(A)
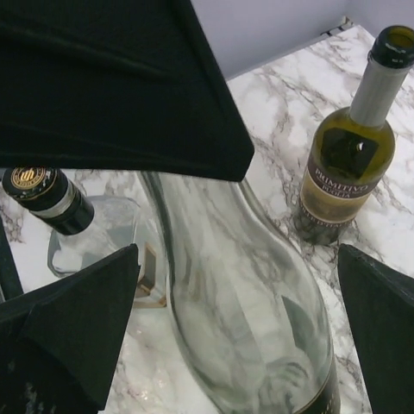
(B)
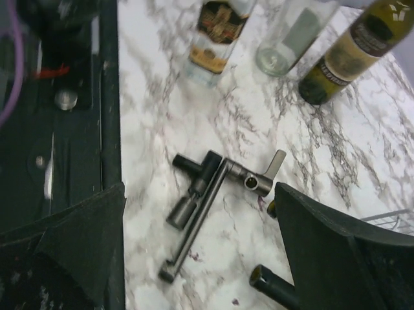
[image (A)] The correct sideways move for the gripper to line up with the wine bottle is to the right.
